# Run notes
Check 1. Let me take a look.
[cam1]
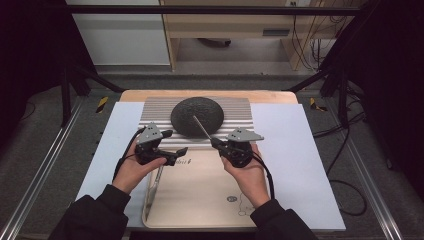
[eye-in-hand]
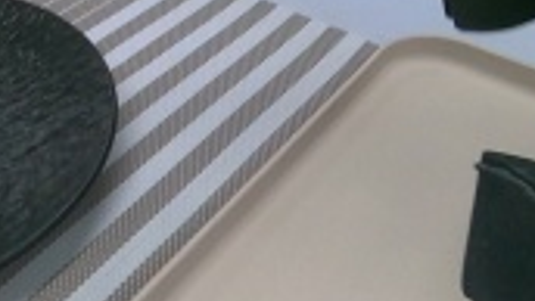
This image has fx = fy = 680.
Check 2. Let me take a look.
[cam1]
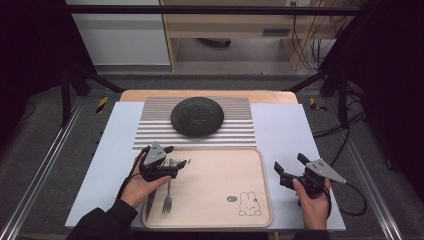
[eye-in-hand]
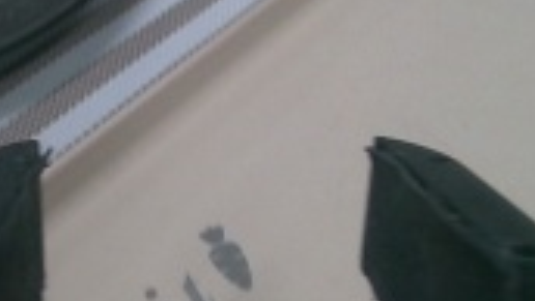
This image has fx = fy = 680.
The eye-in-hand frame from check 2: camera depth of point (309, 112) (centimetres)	20.6
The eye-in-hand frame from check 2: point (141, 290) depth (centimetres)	16.1
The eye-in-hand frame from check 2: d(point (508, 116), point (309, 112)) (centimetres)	5.6
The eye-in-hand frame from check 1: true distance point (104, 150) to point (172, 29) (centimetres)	12.9
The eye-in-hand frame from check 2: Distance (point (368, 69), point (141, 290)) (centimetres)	10.5
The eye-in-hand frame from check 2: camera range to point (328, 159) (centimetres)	19.4
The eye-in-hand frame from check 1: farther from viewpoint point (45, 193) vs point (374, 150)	point (374, 150)
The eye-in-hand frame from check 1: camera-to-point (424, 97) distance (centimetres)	34.9
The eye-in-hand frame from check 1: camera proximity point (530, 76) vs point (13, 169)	point (13, 169)
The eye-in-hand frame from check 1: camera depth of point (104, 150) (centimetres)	26.4
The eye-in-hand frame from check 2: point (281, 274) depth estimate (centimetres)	16.7
